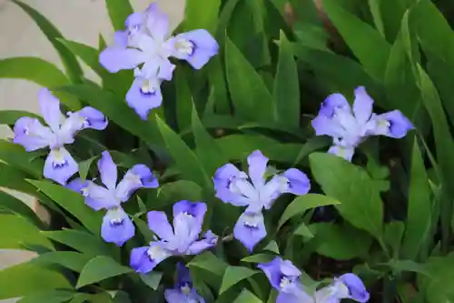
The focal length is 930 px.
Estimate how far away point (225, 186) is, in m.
0.489
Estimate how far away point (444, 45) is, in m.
0.526
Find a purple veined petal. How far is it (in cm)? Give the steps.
Pixel: (391, 125)
Edges: (369, 130), (412, 125)
Size in the image = sqrt((412 - 369)^2 + (130 - 125)^2) = 43 px
Real size: about 2.4 cm
Distance = focal length * real size / size in the image = 930 * 2.4 / 43 = 51.9 cm
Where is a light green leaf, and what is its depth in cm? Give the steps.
Pixel: (287, 86)
Edges: (282, 32), (290, 127)
Size in the image = sqrt((290 - 282)^2 + (127 - 32)^2) = 95 px
Real size: about 5.5 cm
Distance = focal length * real size / size in the image = 930 * 5.5 / 95 = 53.8 cm
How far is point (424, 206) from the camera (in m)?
0.501
